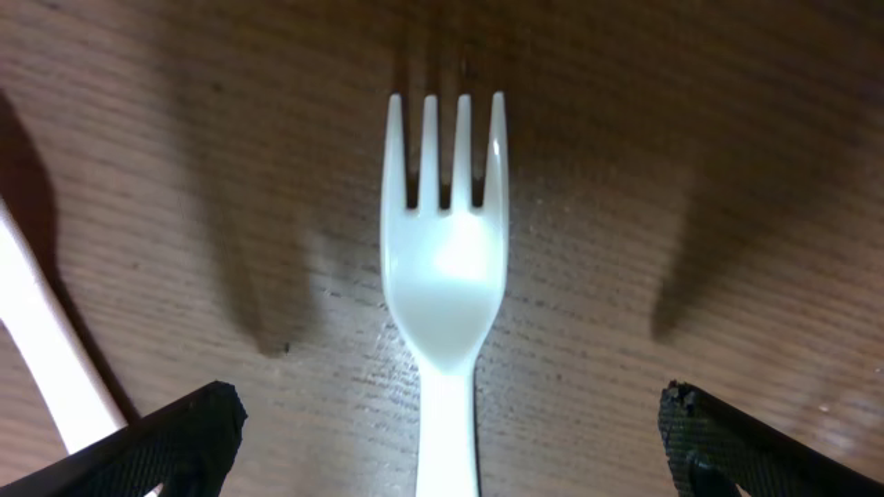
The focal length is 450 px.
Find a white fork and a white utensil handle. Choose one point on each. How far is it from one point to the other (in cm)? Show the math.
White fork: pixel (444, 243), depth: about 8.7 cm
White utensil handle: pixel (446, 450), depth: about 12.2 cm
Difference across the image: about 5.6 cm
Depth difference = 12.2 - 8.7 = 3.5 cm
Distance = sqrt(difference across the image^2 + depth difference^2) = sqrt(5.6^2 + 3.5^2) = 6.6 cm
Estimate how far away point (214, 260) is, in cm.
9.6
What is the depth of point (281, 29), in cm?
7.5
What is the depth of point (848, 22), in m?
0.07
